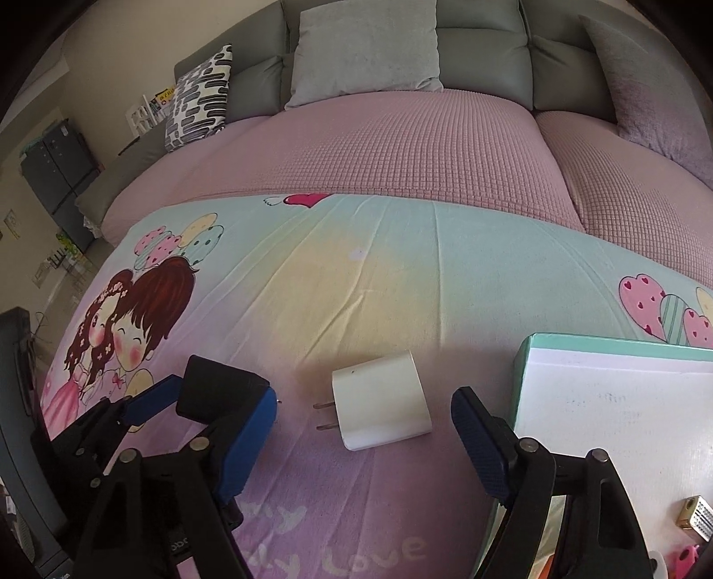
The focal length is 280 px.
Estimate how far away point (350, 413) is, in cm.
12.1
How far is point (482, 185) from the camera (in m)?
0.244
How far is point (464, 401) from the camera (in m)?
0.092
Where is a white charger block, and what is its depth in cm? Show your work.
Position in the image: (379, 399)
Edges: (337, 414), (422, 390)
Span in pixels = √((422 - 337)² + (414 - 390)²) = 88 px
True span ≈ 4.1 cm
Depth = focal length · true span / span in pixels = 280 · 4.1 / 88 = 13.0 cm
